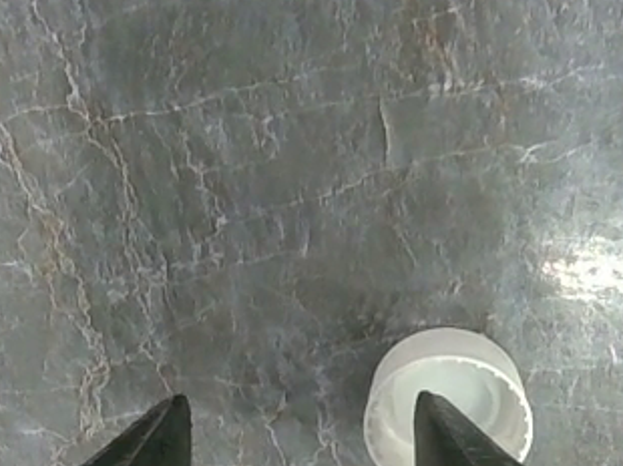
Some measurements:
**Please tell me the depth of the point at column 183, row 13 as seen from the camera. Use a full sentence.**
From the lens, the point at column 183, row 13 is about 14.0 centimetres away.

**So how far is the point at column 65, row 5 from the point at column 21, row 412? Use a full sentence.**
The estimated distance from the point at column 21, row 412 to the point at column 65, row 5 is 8.8 centimetres.

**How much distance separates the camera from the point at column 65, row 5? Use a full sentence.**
Relative to the camera, the point at column 65, row 5 sits at a depth of 14.3 centimetres.

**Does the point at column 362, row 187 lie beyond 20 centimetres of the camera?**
No.

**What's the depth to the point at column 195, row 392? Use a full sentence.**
The distance between the camera and the point at column 195, row 392 comes out to 16.5 centimetres.

